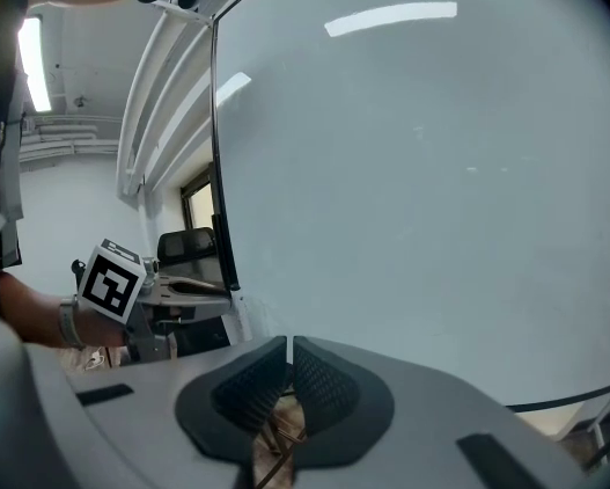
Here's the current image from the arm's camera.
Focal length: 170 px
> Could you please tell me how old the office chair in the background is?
I'm sorry, but the chair's age can't be told from this photo.
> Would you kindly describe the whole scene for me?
This is a wide-angle indoor view from a gripper with dark, textured fingers at the bottom, facing a large, pale board with a dark frame. On the left, a person's arm is near a device carrying a cube with black-and-white markers. Behind it are a black chair, a window, white pipes and a bright ceiling light.
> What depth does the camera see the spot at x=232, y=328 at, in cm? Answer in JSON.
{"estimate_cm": 27.8}
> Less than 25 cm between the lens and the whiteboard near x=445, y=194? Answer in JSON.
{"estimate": true}
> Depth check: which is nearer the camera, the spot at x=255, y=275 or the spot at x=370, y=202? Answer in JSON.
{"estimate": "spot at x=370, y=202"}
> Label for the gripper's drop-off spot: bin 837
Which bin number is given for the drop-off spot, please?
Bin 837.
